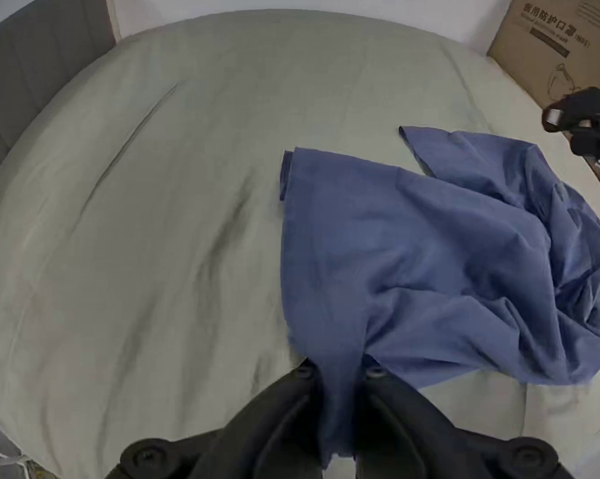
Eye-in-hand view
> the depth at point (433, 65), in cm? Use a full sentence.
The estimated depth of point (433, 65) from the camera is 43.4 cm.
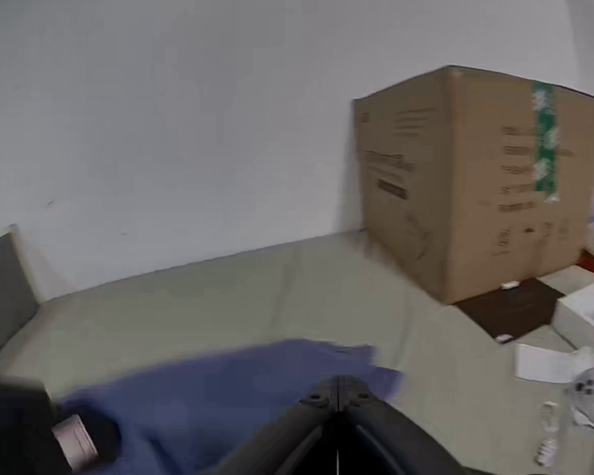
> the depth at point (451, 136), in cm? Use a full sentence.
The estimated depth of point (451, 136) from the camera is 46.8 cm.
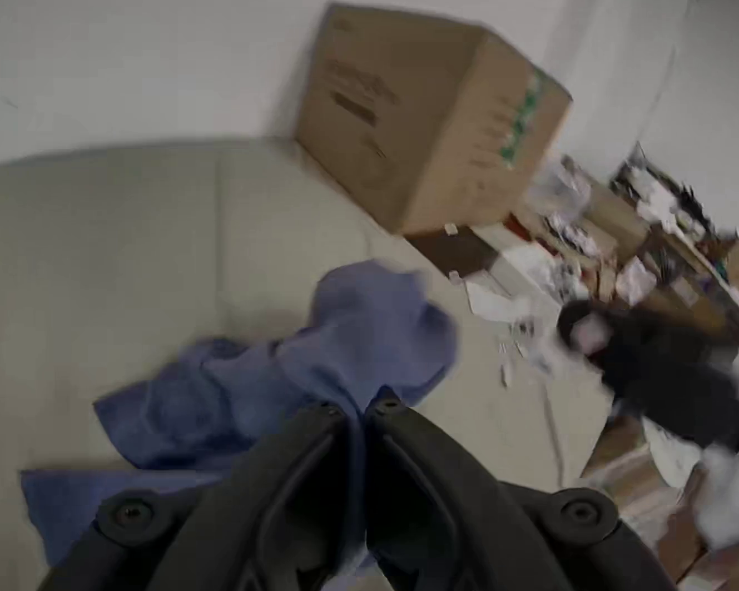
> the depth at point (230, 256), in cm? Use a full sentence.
The estimated depth of point (230, 256) from the camera is 50.2 cm.
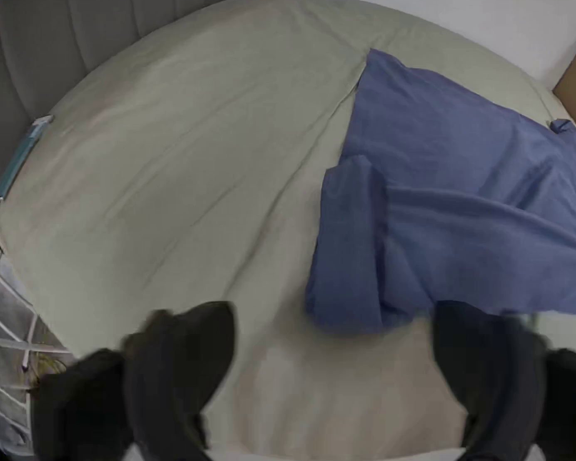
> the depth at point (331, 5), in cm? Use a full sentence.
The estimated depth of point (331, 5) from the camera is 50.2 cm.
